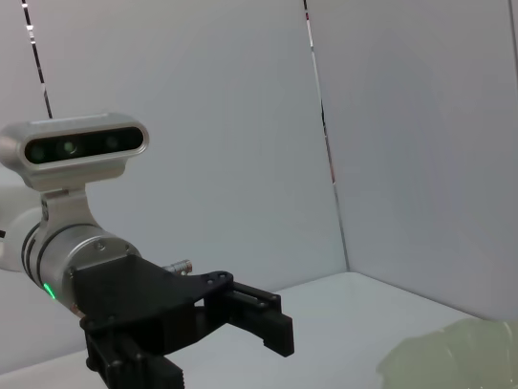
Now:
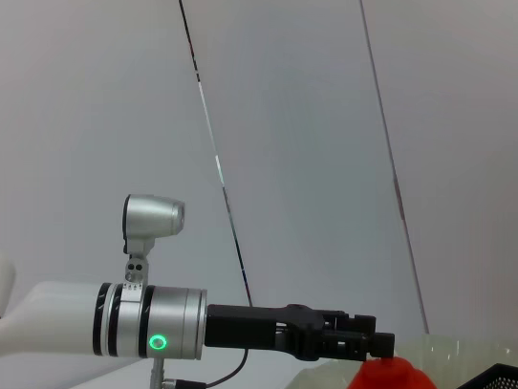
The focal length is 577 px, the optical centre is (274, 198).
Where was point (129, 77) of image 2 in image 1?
[237, 16]
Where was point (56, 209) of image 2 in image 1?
[161, 149]
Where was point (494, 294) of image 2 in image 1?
out of view
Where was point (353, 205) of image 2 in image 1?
[470, 164]
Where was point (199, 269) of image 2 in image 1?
[296, 216]
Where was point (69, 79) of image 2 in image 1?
[178, 17]
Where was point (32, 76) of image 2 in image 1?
[143, 13]
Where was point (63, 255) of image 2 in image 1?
[166, 194]
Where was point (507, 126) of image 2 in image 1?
out of view
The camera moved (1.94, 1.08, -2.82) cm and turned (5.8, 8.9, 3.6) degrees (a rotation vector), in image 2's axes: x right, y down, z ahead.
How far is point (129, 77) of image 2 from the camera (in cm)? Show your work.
Match in image 1: (237, 16)
Lens distortion: small
Corrected for the turn = (237, 16) rotated by (-5.8, -8.9, -3.6) degrees = (138, 80)
Parallax in x = 138 - 129 = 9 px, too small to triangulate
Depth by eye ~ 89.5 cm
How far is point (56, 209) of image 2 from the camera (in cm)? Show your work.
Match in image 1: (161, 149)
Lens distortion: small
Corrected for the turn = (161, 149) rotated by (-5.8, -8.9, -3.6) degrees = (64, 217)
Parallax in x = 64 - 56 = 8 px, too small to triangulate
Depth by eye ~ 84.3 cm
